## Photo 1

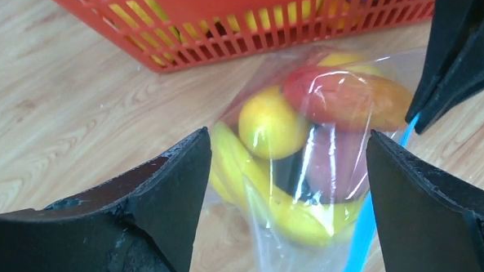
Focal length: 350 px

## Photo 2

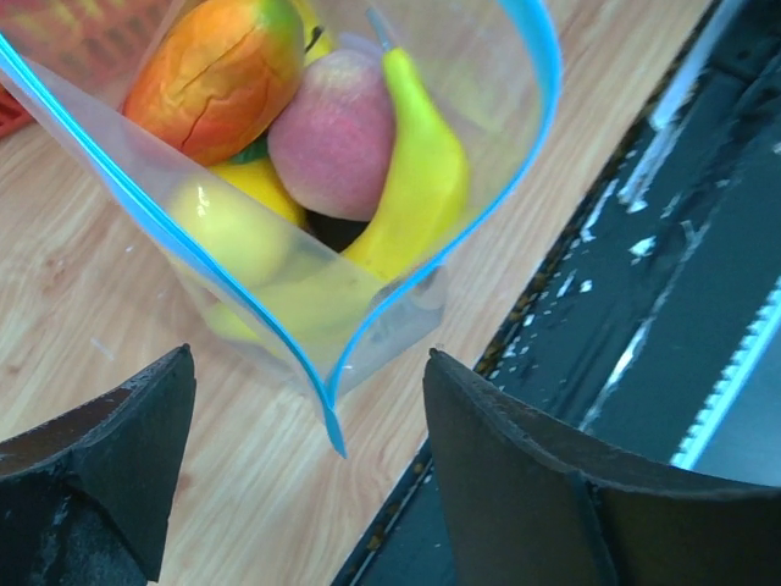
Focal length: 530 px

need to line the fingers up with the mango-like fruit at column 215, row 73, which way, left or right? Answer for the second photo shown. Left
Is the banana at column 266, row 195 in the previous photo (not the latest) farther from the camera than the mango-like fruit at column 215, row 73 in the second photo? Yep
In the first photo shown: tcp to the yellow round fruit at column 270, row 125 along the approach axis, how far 9.1 cm
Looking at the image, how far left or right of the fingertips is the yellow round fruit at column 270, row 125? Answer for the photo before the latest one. 1.7 cm left
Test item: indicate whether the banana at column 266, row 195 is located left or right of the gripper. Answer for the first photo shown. Left
